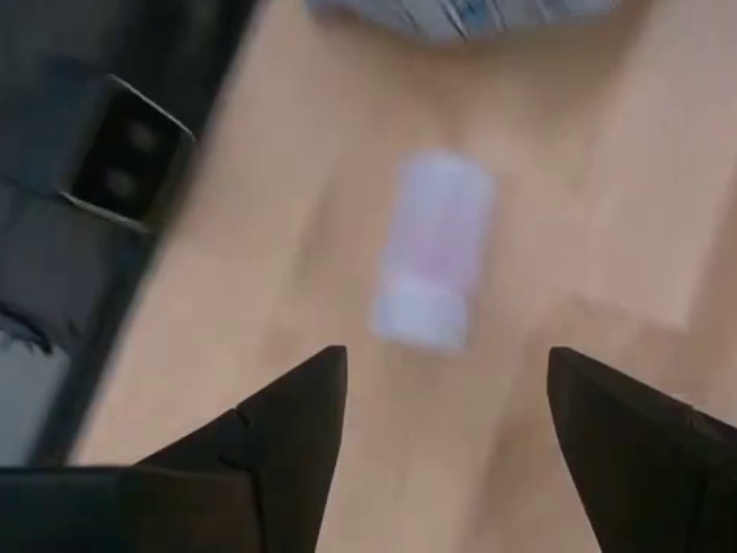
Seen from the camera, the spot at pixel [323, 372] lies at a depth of 8.9 centimetres.
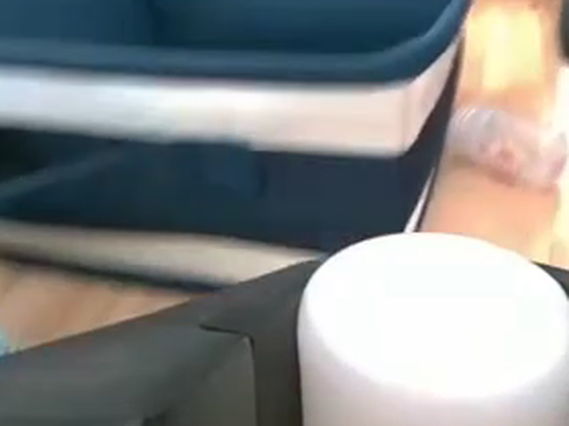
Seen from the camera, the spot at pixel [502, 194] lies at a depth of 35.1 centimetres.
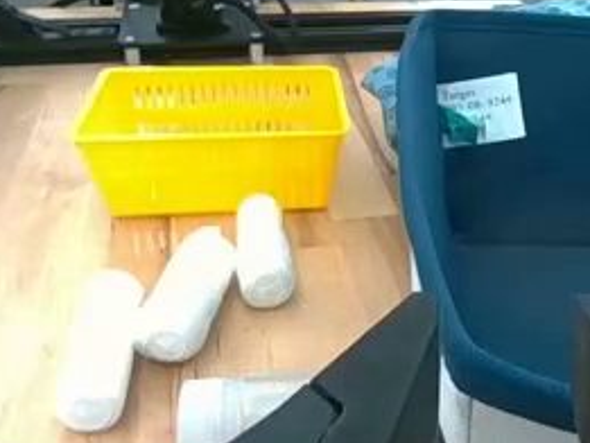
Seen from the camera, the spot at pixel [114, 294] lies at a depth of 36.1 centimetres.
